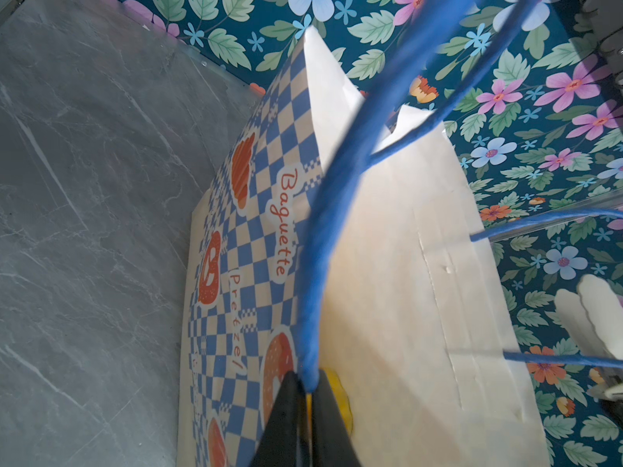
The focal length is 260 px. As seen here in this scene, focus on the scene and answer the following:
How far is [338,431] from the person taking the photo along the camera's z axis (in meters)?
0.063

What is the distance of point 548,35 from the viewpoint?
401 millimetres

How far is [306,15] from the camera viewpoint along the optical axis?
1.326 ft

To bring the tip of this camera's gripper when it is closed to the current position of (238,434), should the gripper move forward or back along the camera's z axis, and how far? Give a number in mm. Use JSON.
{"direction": "forward", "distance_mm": 38}

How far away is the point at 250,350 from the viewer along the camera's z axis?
12.9 centimetres

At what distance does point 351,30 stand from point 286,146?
0.392 meters

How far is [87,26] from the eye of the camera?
1.167 feet

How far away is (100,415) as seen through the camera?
0.251 meters

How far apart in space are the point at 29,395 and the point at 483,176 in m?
0.876

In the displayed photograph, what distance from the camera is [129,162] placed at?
0.332 m

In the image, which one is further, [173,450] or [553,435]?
[553,435]

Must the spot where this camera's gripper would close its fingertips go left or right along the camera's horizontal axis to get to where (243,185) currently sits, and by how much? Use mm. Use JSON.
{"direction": "left", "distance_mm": 45}

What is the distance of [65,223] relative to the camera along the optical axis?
10.99 inches

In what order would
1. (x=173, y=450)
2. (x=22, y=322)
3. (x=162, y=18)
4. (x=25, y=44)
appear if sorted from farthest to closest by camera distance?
(x=162, y=18)
(x=25, y=44)
(x=173, y=450)
(x=22, y=322)

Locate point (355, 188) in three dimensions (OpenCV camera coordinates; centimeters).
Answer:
(1.0, -1.0, 6.1)

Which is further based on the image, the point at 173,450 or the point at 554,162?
the point at 554,162

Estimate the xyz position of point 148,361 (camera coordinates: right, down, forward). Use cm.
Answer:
(-17.8, 13.1, 28.4)

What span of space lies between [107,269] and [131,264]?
0.022 metres

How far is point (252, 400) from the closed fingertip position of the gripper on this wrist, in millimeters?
44

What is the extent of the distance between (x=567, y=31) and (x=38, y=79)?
716 millimetres

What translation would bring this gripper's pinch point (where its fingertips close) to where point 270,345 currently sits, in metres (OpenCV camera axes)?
(-0.017, -0.006, 0.020)

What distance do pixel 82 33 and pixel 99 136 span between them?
148mm

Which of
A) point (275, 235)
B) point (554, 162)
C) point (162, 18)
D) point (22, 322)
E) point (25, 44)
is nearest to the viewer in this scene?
point (275, 235)

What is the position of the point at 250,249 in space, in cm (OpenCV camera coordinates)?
(-3.5, 0.8, 14.8)

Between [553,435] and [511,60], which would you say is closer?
[511,60]

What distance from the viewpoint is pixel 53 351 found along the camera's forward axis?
0.246m

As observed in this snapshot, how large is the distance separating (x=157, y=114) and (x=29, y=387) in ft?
1.059
